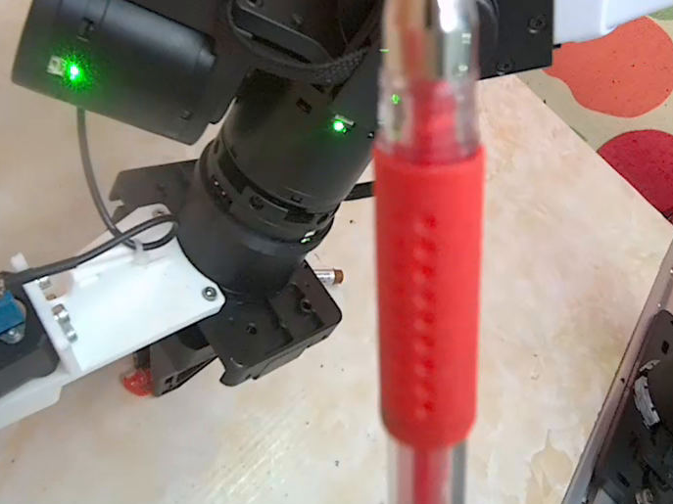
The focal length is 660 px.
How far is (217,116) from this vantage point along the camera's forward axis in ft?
0.738

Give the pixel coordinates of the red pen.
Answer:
[427, 243]

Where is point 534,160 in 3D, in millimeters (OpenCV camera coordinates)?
(199, -87, 632)

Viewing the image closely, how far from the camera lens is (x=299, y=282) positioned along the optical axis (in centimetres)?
31.2

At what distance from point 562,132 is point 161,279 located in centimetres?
53.5

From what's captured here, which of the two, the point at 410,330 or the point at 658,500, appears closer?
the point at 410,330

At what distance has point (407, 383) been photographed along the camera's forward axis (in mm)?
68

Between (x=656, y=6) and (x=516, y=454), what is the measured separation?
313 mm

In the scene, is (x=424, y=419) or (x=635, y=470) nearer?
(x=424, y=419)

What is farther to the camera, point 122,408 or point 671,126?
point 671,126

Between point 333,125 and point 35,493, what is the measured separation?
0.213 meters

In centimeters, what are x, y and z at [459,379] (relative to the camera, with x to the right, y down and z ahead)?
(1.3, 1.2, 6.8)

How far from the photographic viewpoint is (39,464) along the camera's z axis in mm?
333

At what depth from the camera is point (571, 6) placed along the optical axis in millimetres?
190

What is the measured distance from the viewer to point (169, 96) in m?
0.214

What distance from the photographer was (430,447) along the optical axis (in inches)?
2.81

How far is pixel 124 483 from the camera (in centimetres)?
34.2

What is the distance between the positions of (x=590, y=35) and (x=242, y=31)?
110 mm
